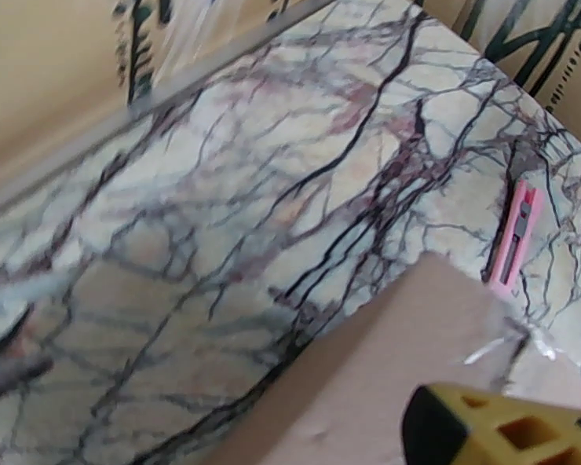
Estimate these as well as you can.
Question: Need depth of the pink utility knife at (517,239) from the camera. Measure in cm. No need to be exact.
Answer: 47 centimeters

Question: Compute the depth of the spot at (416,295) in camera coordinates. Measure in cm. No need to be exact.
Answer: 22 centimeters

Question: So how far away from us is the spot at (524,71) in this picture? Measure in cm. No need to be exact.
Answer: 63 centimeters

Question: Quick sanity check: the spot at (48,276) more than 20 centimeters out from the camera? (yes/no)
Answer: Yes

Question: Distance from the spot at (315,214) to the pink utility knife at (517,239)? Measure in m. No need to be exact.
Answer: 0.21 meters

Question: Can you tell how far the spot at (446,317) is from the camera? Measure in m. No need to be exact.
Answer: 0.22 meters

